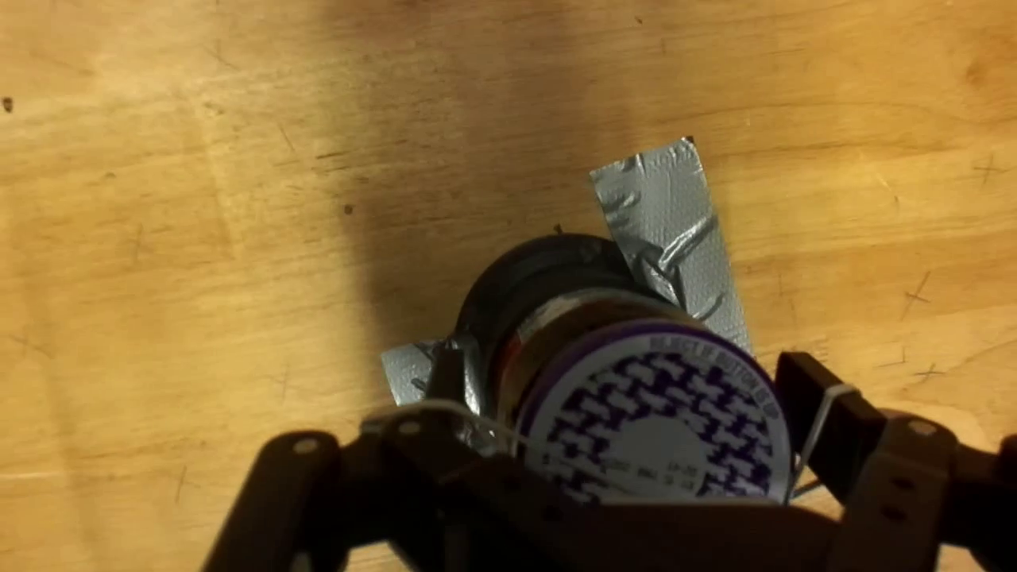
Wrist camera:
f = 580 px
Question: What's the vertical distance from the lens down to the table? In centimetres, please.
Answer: 26 cm

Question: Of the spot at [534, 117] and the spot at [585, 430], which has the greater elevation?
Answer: The spot at [585, 430]

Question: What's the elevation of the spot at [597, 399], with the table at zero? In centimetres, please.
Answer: 13 cm

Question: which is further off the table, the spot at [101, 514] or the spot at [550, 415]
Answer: The spot at [550, 415]

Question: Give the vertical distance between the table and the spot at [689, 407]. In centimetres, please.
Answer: 13 cm

